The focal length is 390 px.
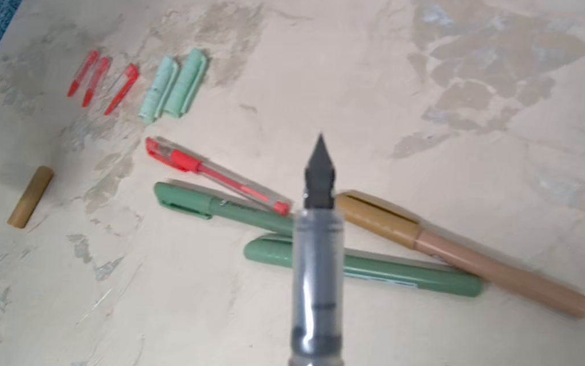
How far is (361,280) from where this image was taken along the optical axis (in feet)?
0.71

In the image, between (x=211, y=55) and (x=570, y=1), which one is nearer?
(x=570, y=1)

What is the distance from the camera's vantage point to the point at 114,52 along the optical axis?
16.56 inches

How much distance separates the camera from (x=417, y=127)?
0.781 feet

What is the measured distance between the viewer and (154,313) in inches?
10.59

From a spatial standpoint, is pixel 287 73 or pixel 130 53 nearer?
pixel 287 73

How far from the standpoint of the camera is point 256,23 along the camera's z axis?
0.34 meters

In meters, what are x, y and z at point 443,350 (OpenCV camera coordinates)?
(0.076, 0.079, 0.183)

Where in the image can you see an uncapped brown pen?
[317, 269]

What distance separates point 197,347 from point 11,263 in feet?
0.75

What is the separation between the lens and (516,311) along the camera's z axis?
0.579 ft

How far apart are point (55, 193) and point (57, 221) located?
30mm

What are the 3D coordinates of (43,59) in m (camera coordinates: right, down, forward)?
(-0.285, -0.130, 0.481)

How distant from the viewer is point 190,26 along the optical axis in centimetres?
38.1

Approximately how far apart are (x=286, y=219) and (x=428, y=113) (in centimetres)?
10.7

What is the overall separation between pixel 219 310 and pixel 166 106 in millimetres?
168

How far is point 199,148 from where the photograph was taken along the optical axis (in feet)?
1.03

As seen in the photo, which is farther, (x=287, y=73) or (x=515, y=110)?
(x=287, y=73)
